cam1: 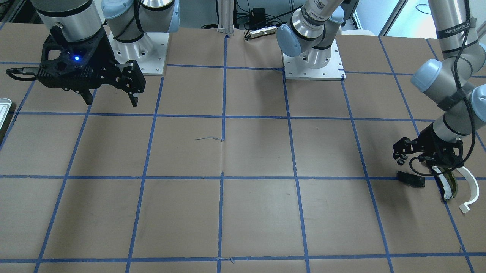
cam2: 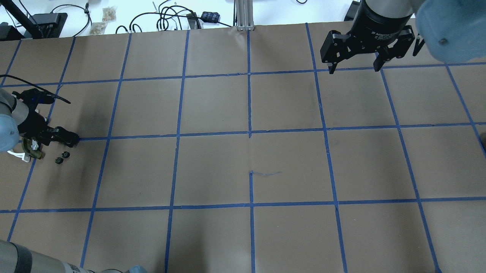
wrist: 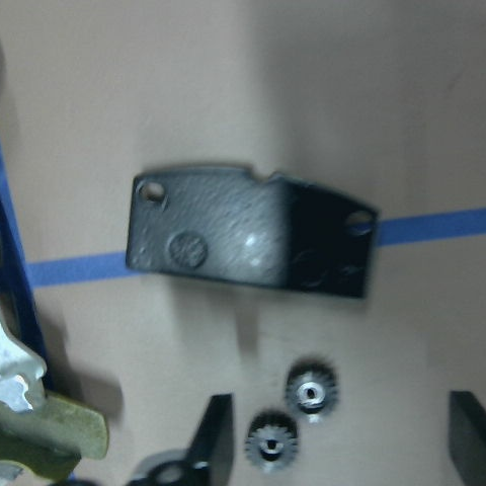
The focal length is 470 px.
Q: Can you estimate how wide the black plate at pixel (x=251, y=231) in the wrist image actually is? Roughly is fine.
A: 39 mm wide.
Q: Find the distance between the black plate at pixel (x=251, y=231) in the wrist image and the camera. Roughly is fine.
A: It's roughly 167 mm from the lens.
